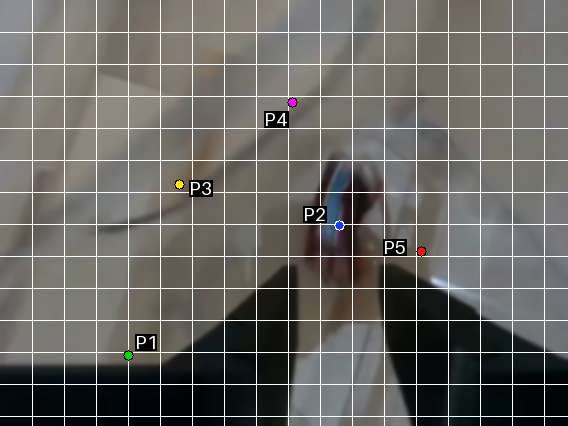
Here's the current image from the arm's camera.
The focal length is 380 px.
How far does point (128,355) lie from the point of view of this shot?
approx. 17.3 centimetres

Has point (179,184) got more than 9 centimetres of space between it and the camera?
yes

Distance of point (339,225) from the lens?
approx. 15.6 centimetres

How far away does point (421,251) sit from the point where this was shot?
approx. 17.0 centimetres

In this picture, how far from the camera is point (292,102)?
approx. 17.6 centimetres

